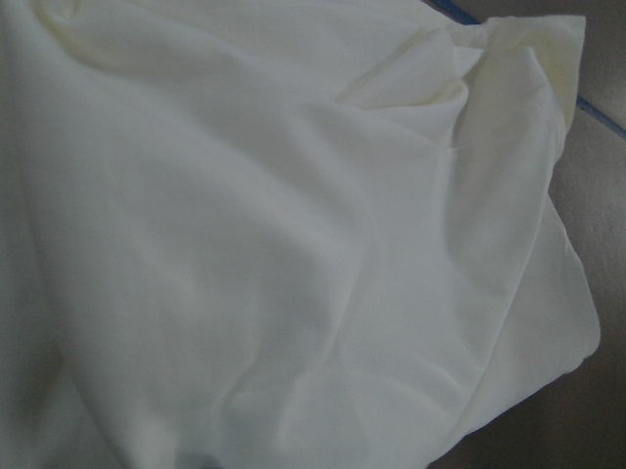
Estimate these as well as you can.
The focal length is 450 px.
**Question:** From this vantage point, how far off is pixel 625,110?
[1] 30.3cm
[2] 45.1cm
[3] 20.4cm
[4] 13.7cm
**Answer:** 2

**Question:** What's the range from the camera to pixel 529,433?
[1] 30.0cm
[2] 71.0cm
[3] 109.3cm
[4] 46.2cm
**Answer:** 1

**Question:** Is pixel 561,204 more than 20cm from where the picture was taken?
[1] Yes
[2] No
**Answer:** 1

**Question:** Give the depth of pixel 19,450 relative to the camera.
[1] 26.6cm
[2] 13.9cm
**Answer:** 2

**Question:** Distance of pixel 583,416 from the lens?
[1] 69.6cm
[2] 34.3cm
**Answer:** 2

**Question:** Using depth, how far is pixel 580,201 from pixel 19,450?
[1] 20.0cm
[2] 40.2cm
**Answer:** 2

